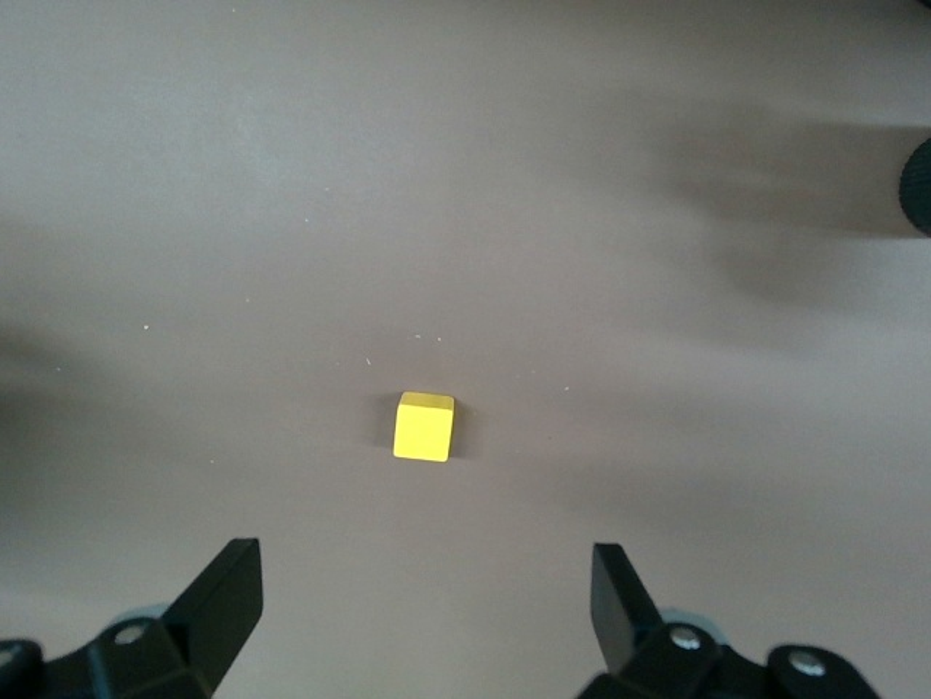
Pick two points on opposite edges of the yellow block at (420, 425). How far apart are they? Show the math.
True size ≈ 5.0 cm
Endpoints: (395, 423), (452, 429)
Size in pixels = √((452 - 395)² + (429 - 423)²) = 57 px
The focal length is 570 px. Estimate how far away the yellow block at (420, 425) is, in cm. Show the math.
Depth = focal length × true size / size in pixels = 570 × 5.0 / 57 = 50.0 cm
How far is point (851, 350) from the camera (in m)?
0.53
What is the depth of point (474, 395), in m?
0.55
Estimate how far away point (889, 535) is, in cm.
56.0
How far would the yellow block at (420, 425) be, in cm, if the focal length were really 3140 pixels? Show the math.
Depth = focal length × true size / size in pixels = 3140 × 5.0 / 57 = 275.4 cm
